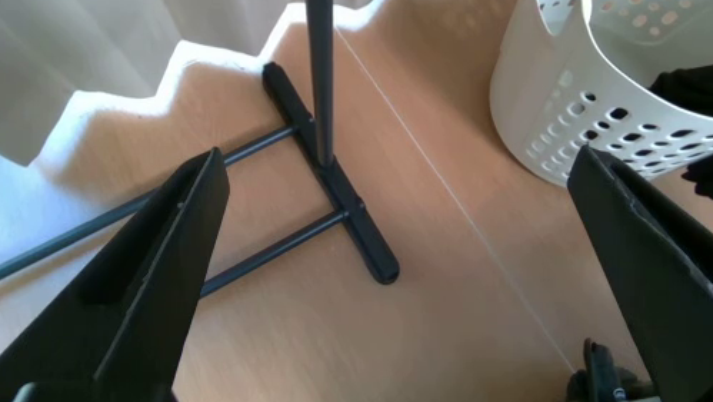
The camera sees pixel [520, 279] at a depth of 0.719 m.
The actual distance between pixel [255, 298] and pixel [347, 255] is close to 0.150 m.
Seen from the camera, pixel [89, 110] lies at a depth of 0.771 m.
Measured from the camera, pixel [347, 255] is 0.719 m away.
From where the picture was taken, pixel [442, 318] is about 0.696 m away.
